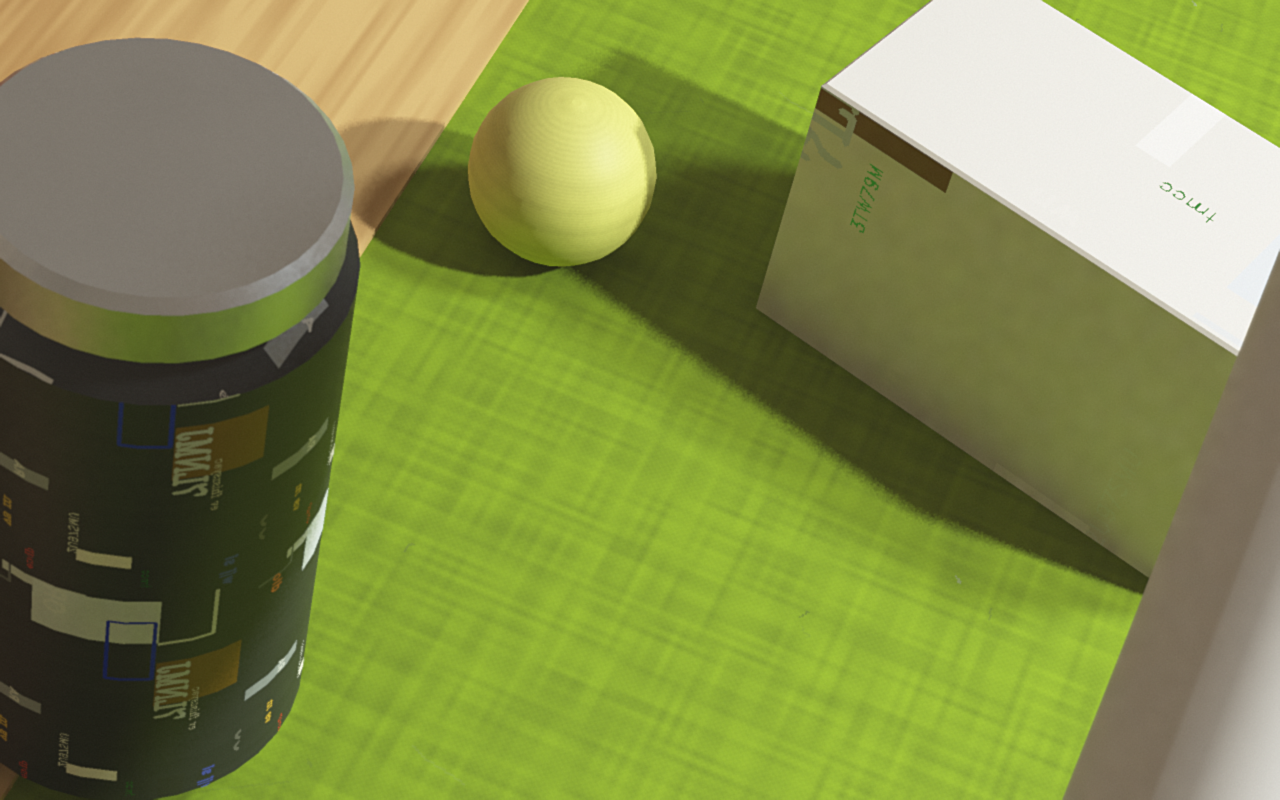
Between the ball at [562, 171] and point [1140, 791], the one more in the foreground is point [1140, 791].
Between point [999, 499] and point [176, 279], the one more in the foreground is point [176, 279].
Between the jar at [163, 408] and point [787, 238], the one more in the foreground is the jar at [163, 408].
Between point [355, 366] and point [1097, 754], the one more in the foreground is point [1097, 754].
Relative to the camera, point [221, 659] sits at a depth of 0.518 metres.
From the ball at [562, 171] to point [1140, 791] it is 0.347 metres.
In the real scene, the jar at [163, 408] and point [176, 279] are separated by 0.023 metres, point to point.
